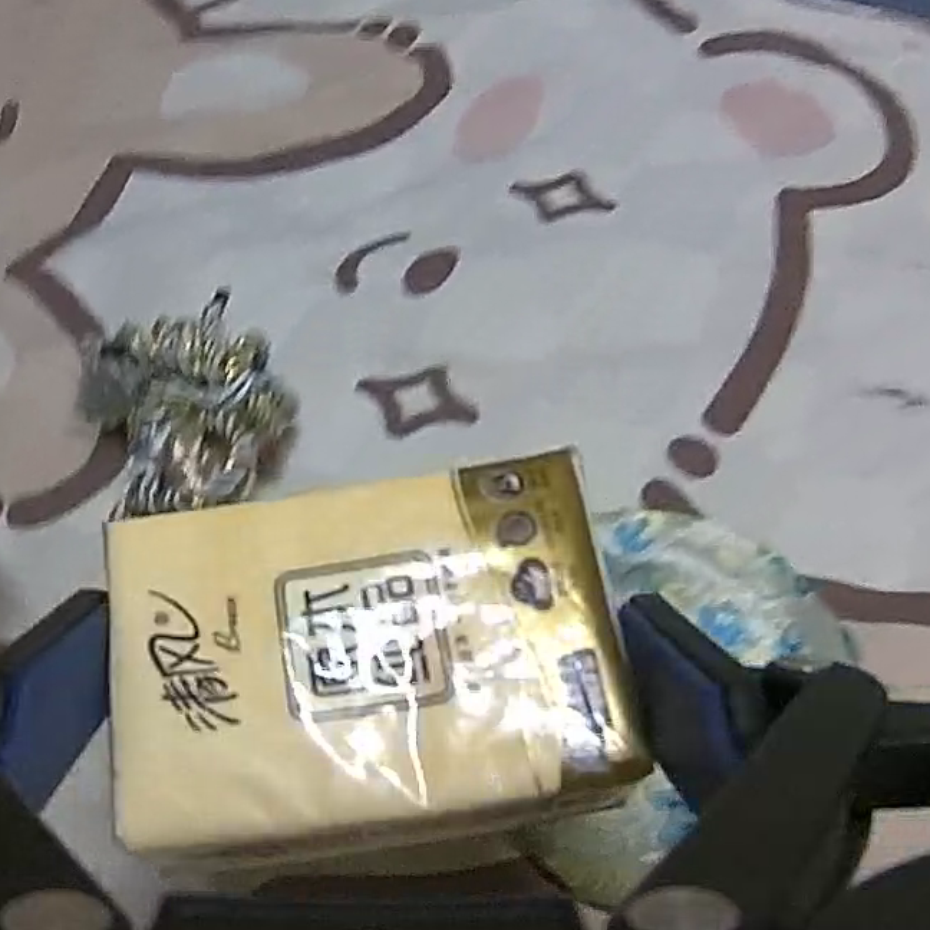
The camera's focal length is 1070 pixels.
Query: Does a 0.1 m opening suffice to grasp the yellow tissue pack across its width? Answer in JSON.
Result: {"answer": true}
